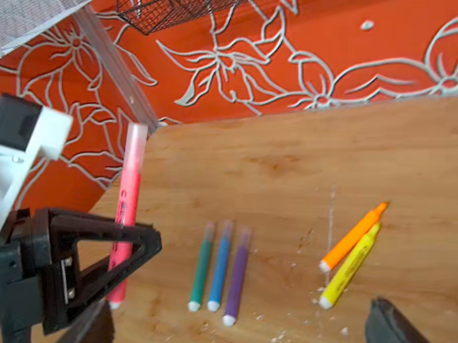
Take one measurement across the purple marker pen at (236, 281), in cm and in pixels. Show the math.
Actual span ≈ 13.6 cm
Opposite edges: (228, 325), (248, 227)
Apparent span = √((248 - 228)² + (325 - 227)²) = 100 px
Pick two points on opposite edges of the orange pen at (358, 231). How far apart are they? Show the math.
Actual span ≈ 12.6 cm
Opposite edges: (321, 270), (388, 202)
Apparent span = √((388 - 321)² + (270 - 202)²) = 95 px
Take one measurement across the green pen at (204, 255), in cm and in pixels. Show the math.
Actual span ≈ 13.5 cm
Opposite edges: (193, 311), (212, 222)
Apparent span = √((212 - 193)² + (311 - 222)²) = 91 px
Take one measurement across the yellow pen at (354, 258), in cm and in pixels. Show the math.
Actual span ≈ 12.5 cm
Opposite edges: (322, 307), (380, 222)
Apparent span = √((380 - 322)² + (307 - 222)²) = 103 px
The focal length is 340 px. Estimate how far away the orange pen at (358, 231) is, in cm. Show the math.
Depth = focal length × actual span / apparent span = 340 × 12.6 / 95 = 45.1 cm
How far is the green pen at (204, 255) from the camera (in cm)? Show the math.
Depth = focal length × actual span / apparent span = 340 × 13.5 / 91 = 50.4 cm
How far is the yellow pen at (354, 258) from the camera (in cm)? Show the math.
Depth = focal length × actual span / apparent span = 340 × 12.5 / 103 = 41.3 cm
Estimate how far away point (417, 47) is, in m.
0.585
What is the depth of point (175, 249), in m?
0.561
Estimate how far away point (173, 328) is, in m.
0.449
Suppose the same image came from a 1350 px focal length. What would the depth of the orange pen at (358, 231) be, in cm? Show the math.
Depth = focal length × actual span / apparent span = 1350 × 12.6 / 95 = 179.1 cm
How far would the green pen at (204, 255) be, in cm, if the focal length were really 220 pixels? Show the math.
Depth = focal length × actual span / apparent span = 220 × 13.5 / 91 = 32.6 cm
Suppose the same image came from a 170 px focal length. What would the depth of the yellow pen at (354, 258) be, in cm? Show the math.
Depth = focal length × actual span / apparent span = 170 × 12.5 / 103 = 20.6 cm
